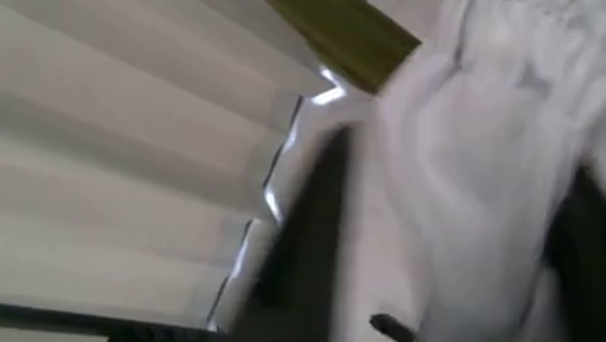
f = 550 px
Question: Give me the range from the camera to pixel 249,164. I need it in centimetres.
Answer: ~163.6 centimetres

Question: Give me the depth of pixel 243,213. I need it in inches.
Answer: ~65.0 inches

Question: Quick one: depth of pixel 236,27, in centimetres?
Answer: ~145.5 centimetres

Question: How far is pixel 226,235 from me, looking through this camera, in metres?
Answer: ~1.644 metres

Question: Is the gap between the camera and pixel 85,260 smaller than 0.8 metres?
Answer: No

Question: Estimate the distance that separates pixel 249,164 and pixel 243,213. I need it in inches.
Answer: ~5.7 inches

